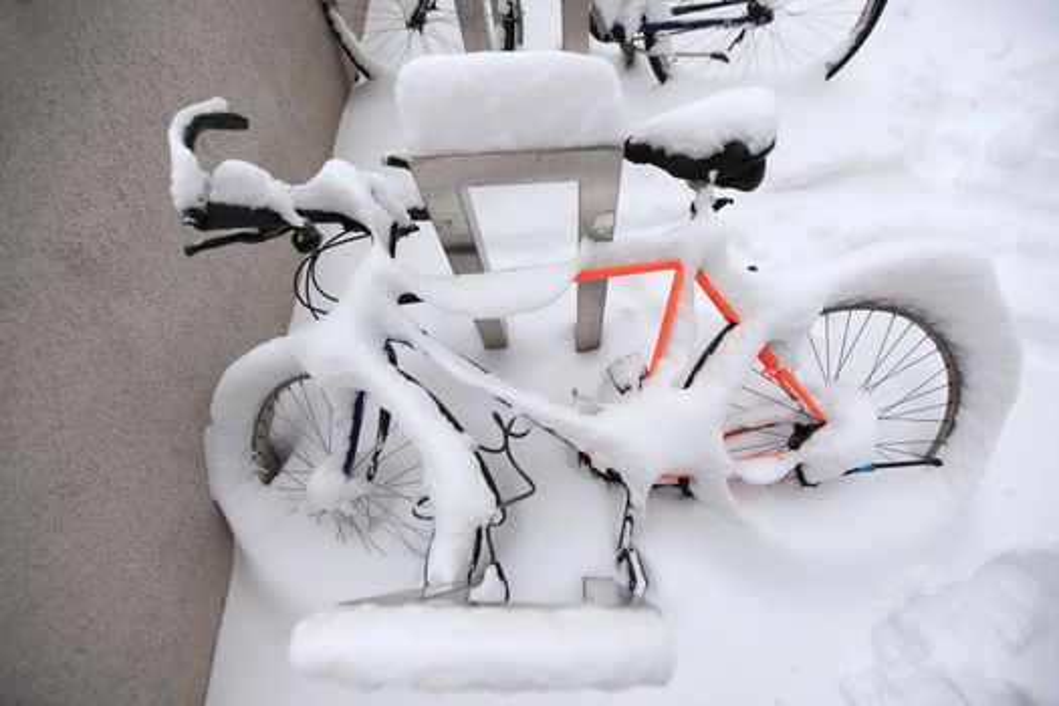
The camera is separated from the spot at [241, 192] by 1.20 m.
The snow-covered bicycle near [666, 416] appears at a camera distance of 1.42 m.
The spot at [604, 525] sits 1.82 m from the camera.
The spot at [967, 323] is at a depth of 1.46 m.
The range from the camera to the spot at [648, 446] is 1.42 m.
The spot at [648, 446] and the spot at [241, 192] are 0.96 m apart.
